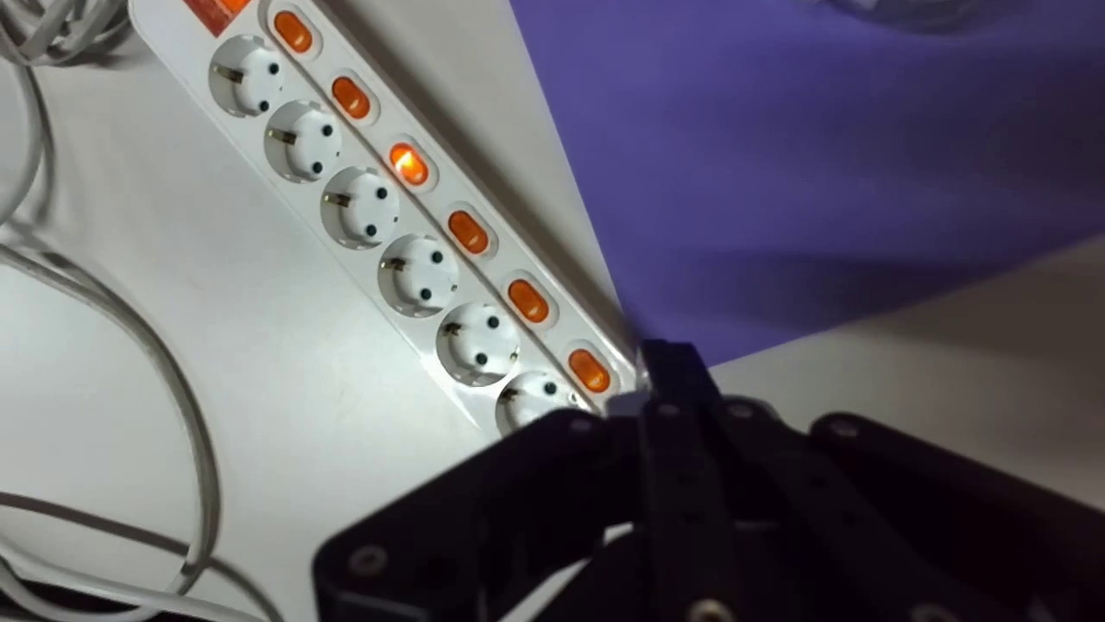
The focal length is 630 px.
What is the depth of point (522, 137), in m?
0.318
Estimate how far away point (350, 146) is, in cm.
29.2
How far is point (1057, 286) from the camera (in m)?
0.285
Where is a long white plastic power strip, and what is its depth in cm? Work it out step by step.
Position in the image: (331, 136)
Edge pixels: (323, 243), (440, 143)
Size in pixels = √((440 − 323)² + (243 − 143)²) = 154 px
True size ≈ 7.3 cm
Depth = focal length × true size / size in pixels = 630 × 7.3 / 154 = 29.9 cm
